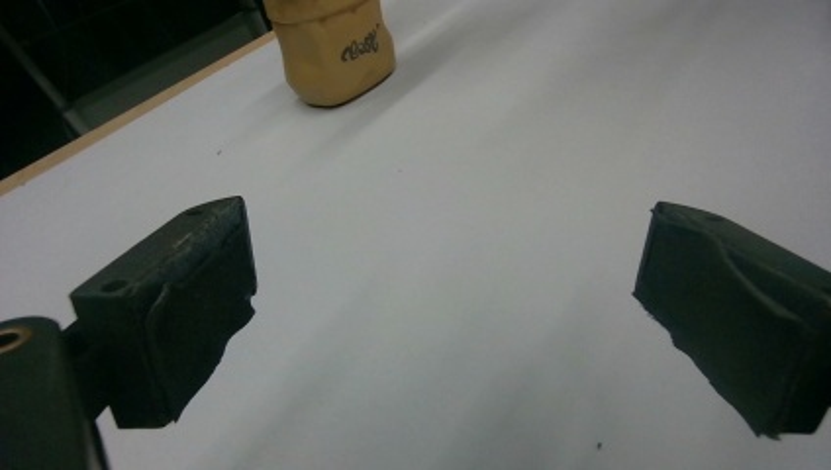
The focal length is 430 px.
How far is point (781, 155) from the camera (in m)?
0.189
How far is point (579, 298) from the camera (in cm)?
15.9
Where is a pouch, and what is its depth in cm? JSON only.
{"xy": [334, 49], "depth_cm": 28.3}
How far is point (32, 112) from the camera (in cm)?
127.8
